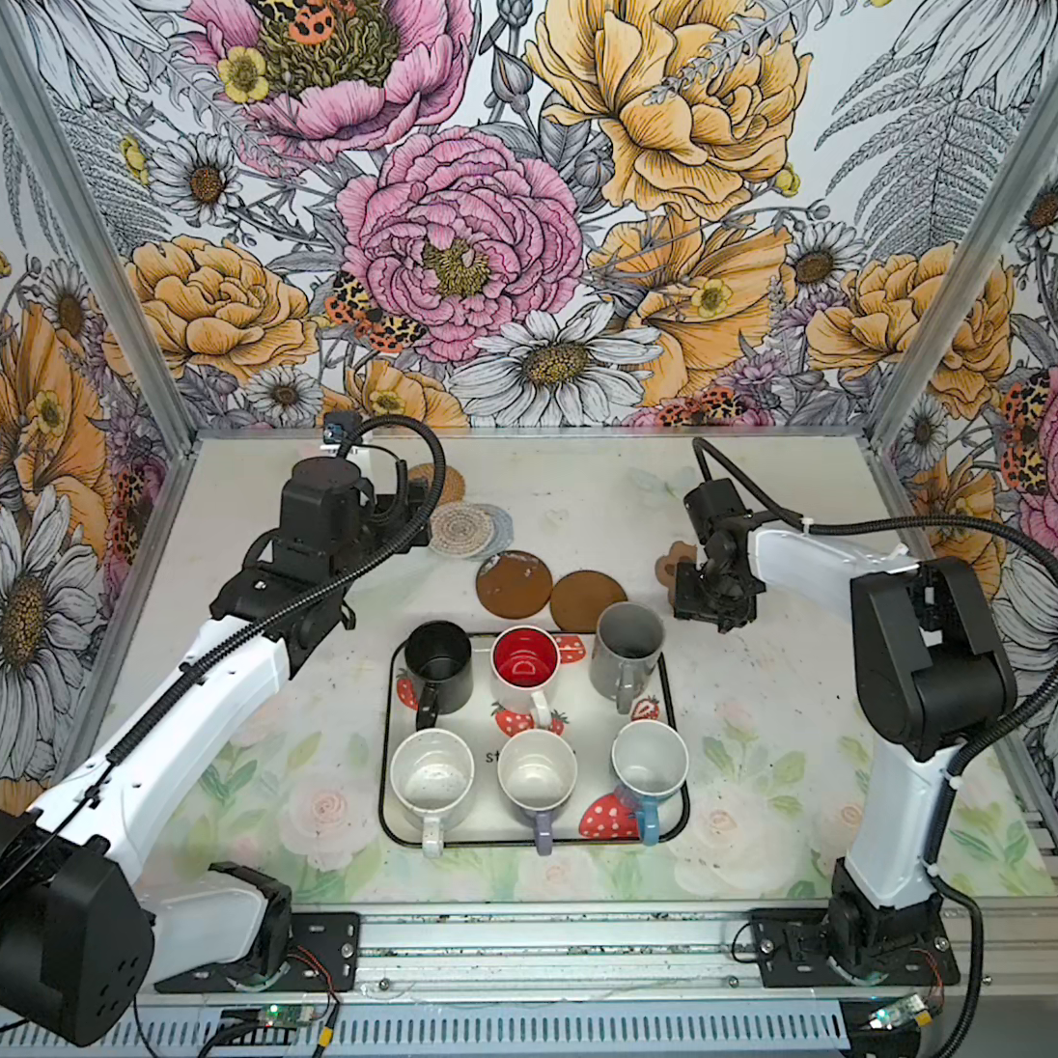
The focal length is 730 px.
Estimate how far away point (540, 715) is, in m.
0.858
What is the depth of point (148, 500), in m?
1.187
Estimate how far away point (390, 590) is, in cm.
105.2
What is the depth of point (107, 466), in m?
1.060
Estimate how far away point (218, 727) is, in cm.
49.9
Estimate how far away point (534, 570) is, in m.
1.059
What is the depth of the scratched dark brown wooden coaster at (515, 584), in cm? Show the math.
Actual size ≈ 11.4 cm
Opposite edges: (477, 597), (553, 572)
Size in the image = √((553 − 477)² + (597 − 572)²) = 80 px
Depth = focal length × actual size / size in the image = 730 × 11.4 / 80 = 104.0 cm
